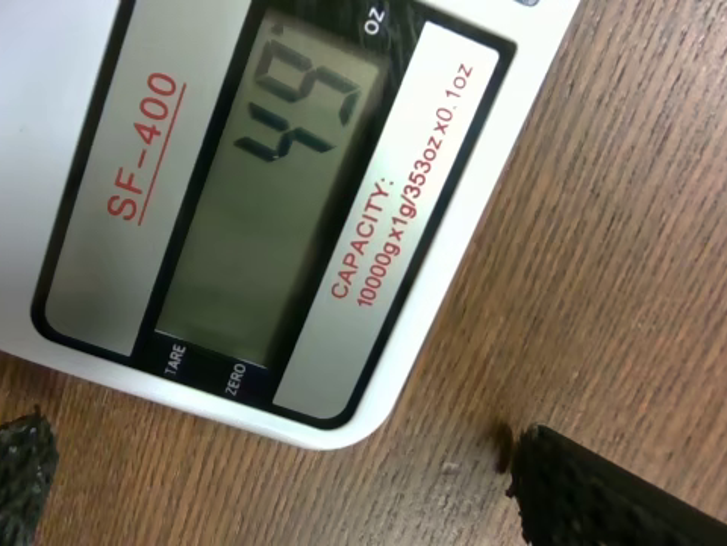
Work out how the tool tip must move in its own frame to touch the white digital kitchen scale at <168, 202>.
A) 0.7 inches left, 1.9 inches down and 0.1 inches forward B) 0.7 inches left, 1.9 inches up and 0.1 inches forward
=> B)
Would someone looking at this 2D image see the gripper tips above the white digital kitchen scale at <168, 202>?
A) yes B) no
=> B)
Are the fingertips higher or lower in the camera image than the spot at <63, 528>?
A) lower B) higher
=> B)
